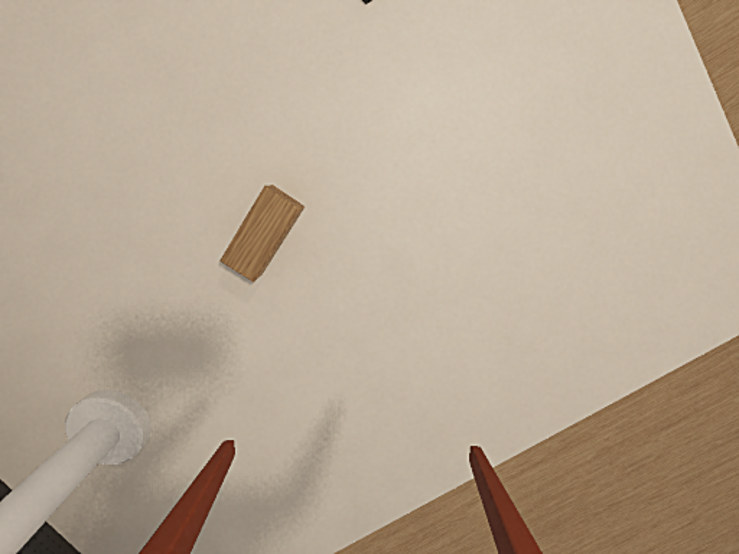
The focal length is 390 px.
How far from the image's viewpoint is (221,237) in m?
0.418

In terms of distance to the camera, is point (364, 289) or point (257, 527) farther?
point (257, 527)

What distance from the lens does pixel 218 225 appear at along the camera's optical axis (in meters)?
0.414

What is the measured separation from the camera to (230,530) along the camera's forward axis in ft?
1.689

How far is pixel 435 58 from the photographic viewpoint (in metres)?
0.374

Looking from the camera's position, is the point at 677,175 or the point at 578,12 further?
the point at 677,175

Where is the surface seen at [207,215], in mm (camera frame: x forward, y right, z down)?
(412, -170, -64)

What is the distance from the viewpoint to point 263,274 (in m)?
0.428

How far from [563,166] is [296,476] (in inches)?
18.58

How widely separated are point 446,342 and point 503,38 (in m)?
0.311

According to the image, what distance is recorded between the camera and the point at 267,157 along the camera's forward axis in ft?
1.303

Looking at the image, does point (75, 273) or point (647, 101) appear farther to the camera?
point (75, 273)

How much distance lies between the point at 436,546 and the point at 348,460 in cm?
123.4

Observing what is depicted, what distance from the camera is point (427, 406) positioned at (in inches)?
18.42

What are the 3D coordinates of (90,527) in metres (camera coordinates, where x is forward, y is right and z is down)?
(0.514, -0.364, 0.327)

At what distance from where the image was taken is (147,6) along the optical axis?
0.364 metres

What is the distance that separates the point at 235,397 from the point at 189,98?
1.072ft
